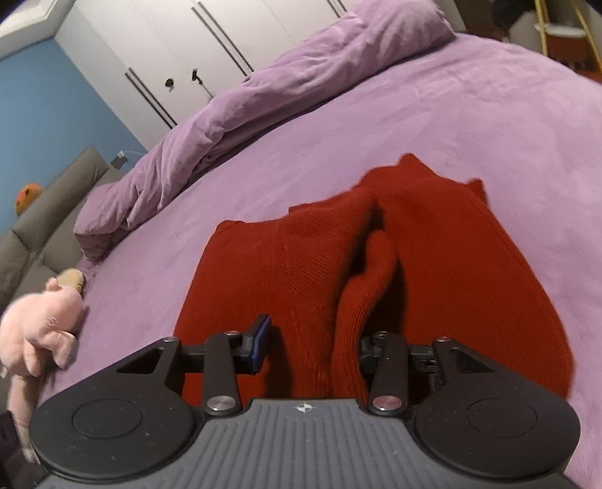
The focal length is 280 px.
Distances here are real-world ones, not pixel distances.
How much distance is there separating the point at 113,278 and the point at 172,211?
279mm

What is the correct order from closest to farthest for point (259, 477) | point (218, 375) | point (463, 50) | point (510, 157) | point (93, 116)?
point (259, 477) → point (218, 375) → point (510, 157) → point (463, 50) → point (93, 116)

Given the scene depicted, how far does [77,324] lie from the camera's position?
0.615 meters

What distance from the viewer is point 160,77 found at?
1635 mm

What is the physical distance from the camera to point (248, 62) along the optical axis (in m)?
1.608

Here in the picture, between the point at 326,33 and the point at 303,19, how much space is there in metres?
1.202

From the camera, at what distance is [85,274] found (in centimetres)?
96.9

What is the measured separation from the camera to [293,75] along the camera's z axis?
1.936ft

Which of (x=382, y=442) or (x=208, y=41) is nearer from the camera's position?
(x=382, y=442)

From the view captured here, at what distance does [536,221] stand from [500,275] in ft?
0.256

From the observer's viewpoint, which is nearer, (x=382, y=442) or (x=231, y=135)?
(x=382, y=442)

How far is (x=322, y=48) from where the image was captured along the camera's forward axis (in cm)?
59.2

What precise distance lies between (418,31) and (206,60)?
1721mm

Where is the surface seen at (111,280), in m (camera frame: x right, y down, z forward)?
(-0.596, 0.073, 0.713)

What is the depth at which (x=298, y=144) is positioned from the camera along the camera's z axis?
492mm

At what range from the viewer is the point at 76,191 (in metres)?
1.259

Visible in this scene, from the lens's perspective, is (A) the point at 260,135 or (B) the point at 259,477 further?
(A) the point at 260,135

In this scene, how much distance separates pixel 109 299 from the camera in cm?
60.2

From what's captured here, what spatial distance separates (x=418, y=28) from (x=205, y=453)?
772mm

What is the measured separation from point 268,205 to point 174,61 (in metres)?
2.026

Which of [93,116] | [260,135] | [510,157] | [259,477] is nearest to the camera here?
[259,477]

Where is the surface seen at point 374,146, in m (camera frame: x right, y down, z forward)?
(0.090, -0.142, 0.336)

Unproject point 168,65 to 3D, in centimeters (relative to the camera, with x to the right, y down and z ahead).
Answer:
(-103.1, -144.1, 157.2)
